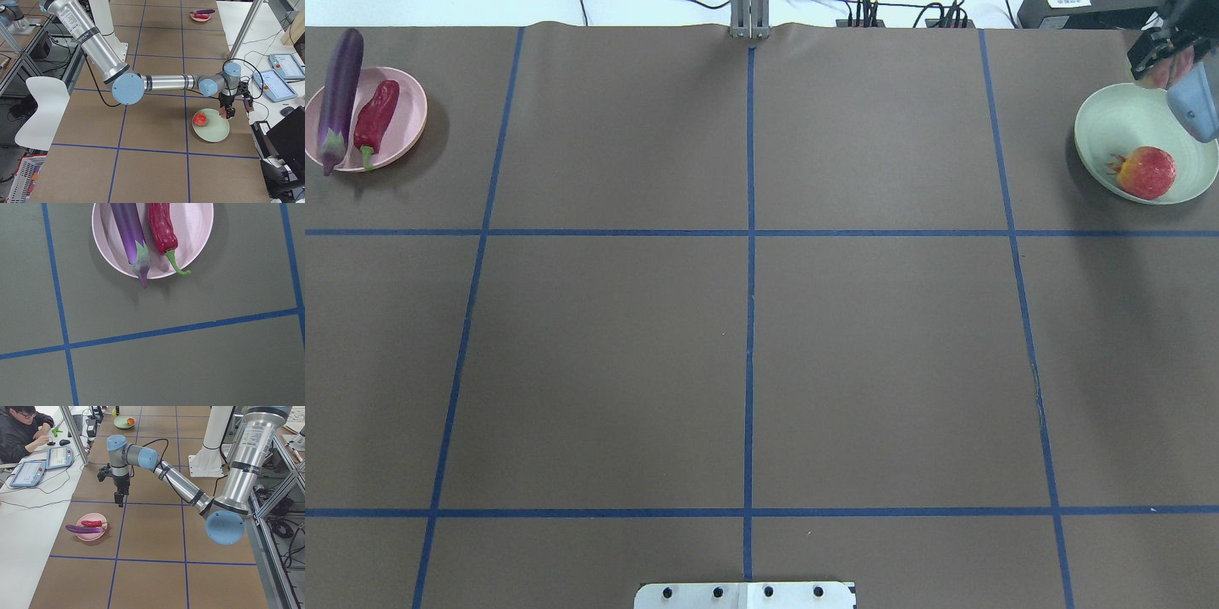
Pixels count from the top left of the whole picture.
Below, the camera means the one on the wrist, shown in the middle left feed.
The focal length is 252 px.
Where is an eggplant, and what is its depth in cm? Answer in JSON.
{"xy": [128, 227], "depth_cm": 39.1}
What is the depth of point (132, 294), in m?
0.445
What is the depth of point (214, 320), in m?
0.421
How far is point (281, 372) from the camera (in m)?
0.405
